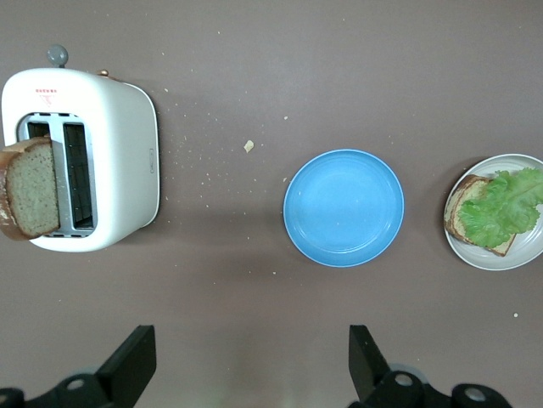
Where, left or right, would the lettuce be in a top-bottom flipped copy of the picture?
right
If the image were rotated 90 degrees counterclockwise, would the white toaster be below or above the lettuce?
below
In OpenGL-style texture coordinates with v = 0 at the bottom of the image, which has the smaller v, the lettuce or the white toaster?
the lettuce
In a 1x2 grid whose cells are indexed by decreasing x, which cell contains the white toaster, column 1 or column 0?
column 1
